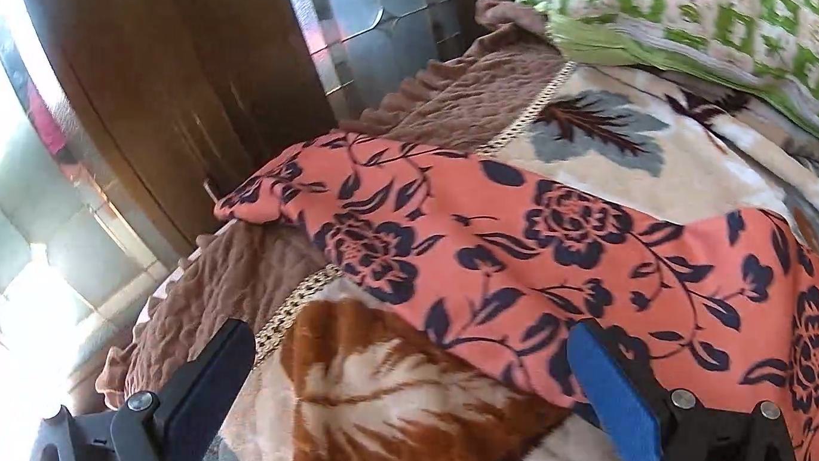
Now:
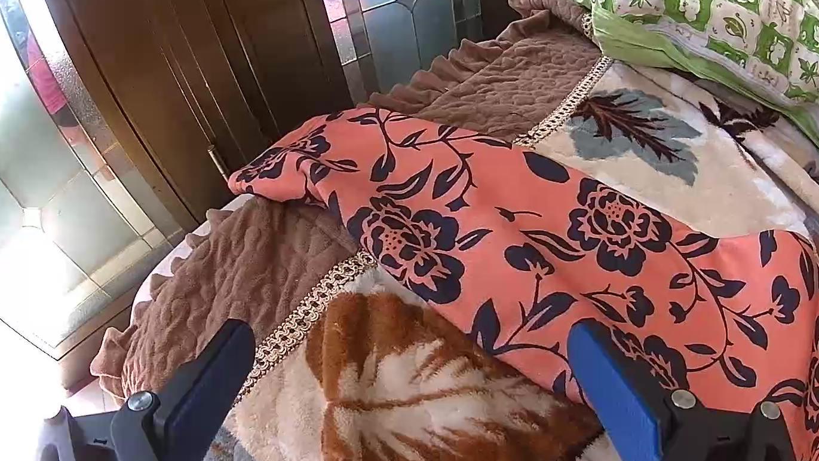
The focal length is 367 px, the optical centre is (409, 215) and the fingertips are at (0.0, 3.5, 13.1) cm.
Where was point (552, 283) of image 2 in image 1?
[503, 279]
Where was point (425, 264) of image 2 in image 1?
[382, 270]
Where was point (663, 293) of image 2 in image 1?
[624, 283]
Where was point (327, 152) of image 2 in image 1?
[300, 176]
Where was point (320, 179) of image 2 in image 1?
[289, 200]
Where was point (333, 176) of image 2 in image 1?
[302, 197]
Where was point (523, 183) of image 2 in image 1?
[480, 189]
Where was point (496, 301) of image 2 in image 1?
[446, 299]
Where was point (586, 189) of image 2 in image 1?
[543, 190]
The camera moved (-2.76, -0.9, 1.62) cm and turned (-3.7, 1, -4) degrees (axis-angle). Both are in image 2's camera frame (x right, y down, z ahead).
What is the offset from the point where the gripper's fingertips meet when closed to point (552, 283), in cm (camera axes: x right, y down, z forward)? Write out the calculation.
Match in image 1: (503, 279)
Lens distortion: too large to triangulate
Estimated depth ≈ 16.6 cm
Right of the camera ≈ 6.9 cm
Down from the camera ≈ 3.3 cm
From the fingertips = (right, down, depth) - fingertips = (6.9, 3.3, 16.6) - (0.0, 3.5, 13.1) = (6.9, -0.2, 3.5) cm
Would the fingertips close on that exact spot? no
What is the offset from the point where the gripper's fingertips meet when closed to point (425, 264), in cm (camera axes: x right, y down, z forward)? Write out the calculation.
Match in image 1: (382, 270)
Lens distortion: small
Without the rotation = (382, 270) rotated by (3.7, -1, 4) degrees = (373, 244)
Shift in x = 373 - 425 = -52 px
Pixels from centre = 373 - 409 = -36 px
Depth = (focal length * move right - pixels from centre * move ahead) / shift = (367 * (-2.76) - (-36) * 1.62) / (-52) = (-1012.92 - (-58.32)) / (-52) = -954.6 / (-52) = 18.4 cm
Right of the camera = (x - centre x) * depth / focal length = (425 - 409) * 18.4 / 367 = 0.8 cm
Down from the camera = (y - centre y) * depth / focal length = (264 - 215) * 18.4 / 367 = 2.5 cm
From the fingertips = (right, down, depth) - fingertips = (0.8, 2.5, 18.4) - (0.0, 3.5, 13.1) = (0.8, -1.0, 5.3) cm
Would the fingertips close on that exact spot? no
